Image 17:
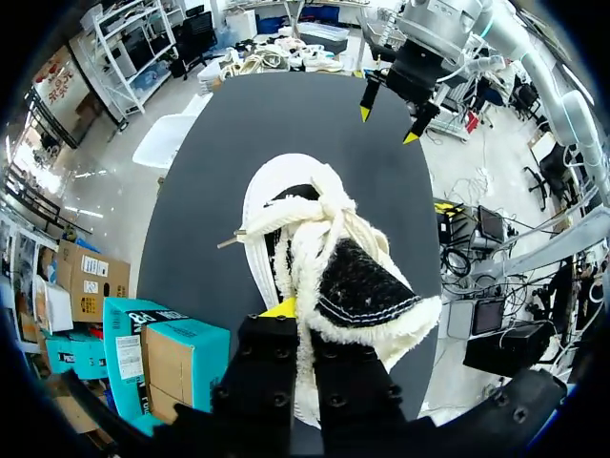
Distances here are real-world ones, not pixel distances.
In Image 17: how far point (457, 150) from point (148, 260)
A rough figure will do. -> 2280mm.
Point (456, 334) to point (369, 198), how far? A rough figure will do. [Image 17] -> 1053mm.
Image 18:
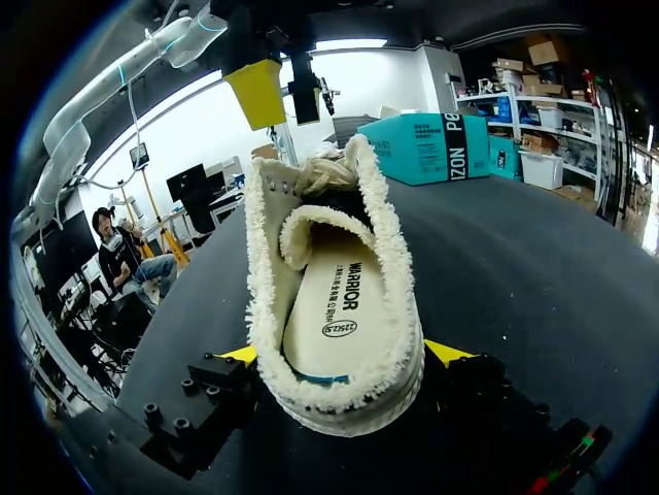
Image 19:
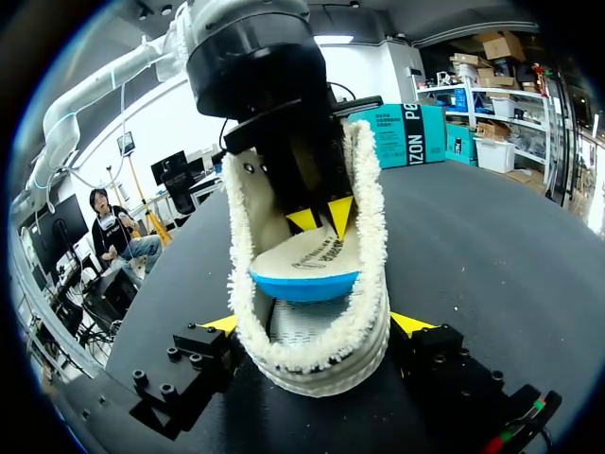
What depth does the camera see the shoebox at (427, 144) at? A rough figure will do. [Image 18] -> 351mm.
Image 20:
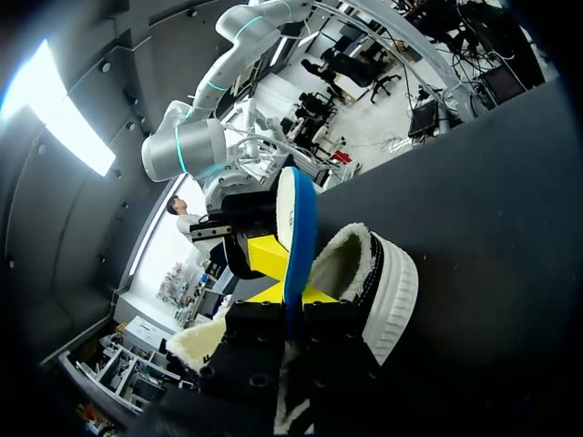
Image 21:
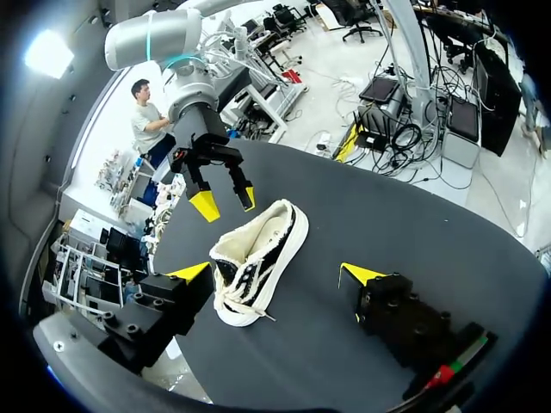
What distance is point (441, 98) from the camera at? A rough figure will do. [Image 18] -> 2612mm.
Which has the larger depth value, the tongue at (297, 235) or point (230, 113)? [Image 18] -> Point (230, 113).
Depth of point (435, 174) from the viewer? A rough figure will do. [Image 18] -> 385mm.
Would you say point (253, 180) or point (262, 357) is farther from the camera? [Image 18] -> Point (253, 180).
